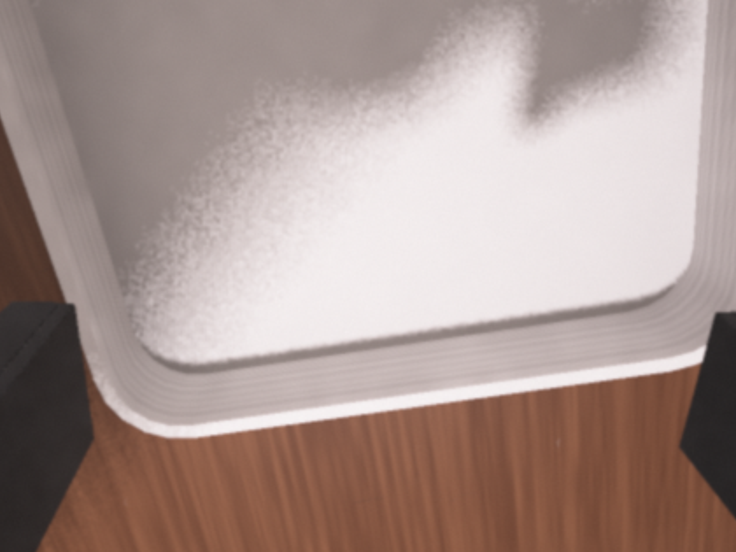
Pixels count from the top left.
[request] how much do we translate the arm in the plane perpendicular to the gripper's axis to target the spot at pixel (410, 139)
[reply] 0.6 inches right and 0.4 inches up
[request] How far in the gripper's pointing direction does the tray at pixel (382, 121) lie beyond the fingertips?
a: 2.6 inches b: 8.1 inches c: 4.6 inches d: 1.4 inches
[reply] c
[request] Hey, is the hand aimed at the tray at pixel (382, 121) to within about 1.6 inches?
a: Yes b: No
[reply] a
[request] After a 9 inches push forward along its pointing axis, is the end effector still shy of the spot at pixel (410, 139)?
a: No b: Yes
[reply] a
